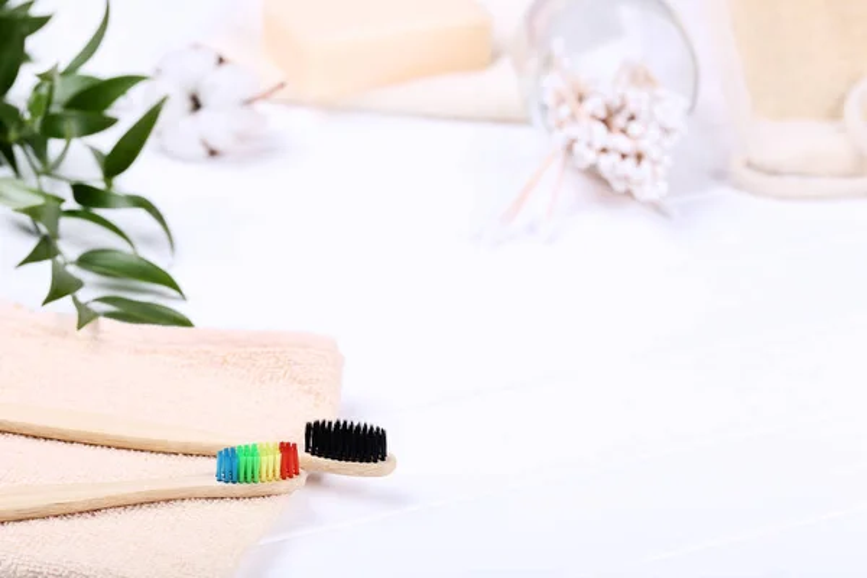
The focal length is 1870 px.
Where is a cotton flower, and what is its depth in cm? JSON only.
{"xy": [205, 104], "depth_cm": 80.6}
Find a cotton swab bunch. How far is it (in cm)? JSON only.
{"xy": [617, 127], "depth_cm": 75.5}
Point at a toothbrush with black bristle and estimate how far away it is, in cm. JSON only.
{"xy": [346, 448], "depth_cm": 58.3}
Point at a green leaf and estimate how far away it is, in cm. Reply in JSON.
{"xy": [126, 268], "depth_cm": 68.2}
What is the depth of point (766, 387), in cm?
64.6
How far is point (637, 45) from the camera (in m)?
0.807
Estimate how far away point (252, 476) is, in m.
0.567
